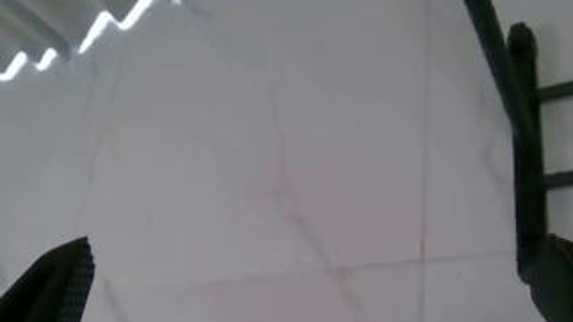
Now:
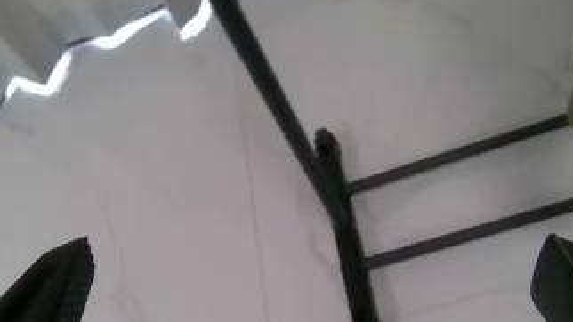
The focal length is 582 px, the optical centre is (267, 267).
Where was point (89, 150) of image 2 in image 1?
[264, 38]
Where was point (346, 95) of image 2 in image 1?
out of view
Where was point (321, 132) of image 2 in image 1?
[517, 28]
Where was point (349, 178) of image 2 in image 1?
[543, 83]
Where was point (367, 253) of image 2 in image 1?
[547, 170]
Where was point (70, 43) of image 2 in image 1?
out of view
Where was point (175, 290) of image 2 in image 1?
[331, 189]
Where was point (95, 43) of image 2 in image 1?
out of view
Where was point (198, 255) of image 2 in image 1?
[359, 155]
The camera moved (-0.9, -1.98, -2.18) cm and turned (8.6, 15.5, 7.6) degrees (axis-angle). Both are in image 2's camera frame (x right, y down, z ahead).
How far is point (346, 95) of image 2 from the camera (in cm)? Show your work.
Same point in image 1: out of view, so can't triangulate
Depth by eye ≈ 105.7 cm
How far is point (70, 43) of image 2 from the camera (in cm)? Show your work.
Same point in image 1: out of view, so can't triangulate
Depth by eye ≈ 137.9 cm
